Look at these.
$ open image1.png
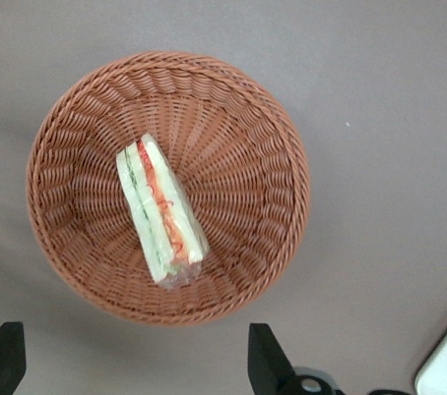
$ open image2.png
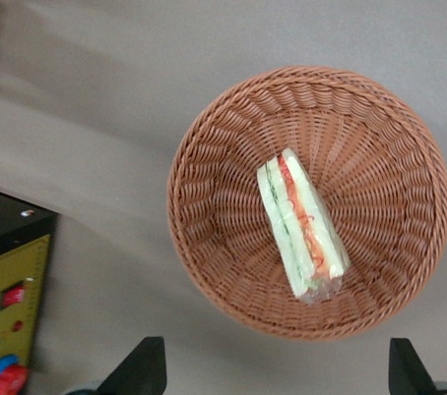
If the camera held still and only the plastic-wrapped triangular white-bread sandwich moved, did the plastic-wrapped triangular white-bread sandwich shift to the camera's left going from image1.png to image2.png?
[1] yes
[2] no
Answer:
[2] no
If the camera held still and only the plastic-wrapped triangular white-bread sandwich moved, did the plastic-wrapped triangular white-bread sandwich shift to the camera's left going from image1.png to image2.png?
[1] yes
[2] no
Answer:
[2] no
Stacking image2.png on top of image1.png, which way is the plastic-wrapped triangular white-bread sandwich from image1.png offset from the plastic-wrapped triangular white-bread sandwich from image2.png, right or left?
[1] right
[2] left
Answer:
[2] left
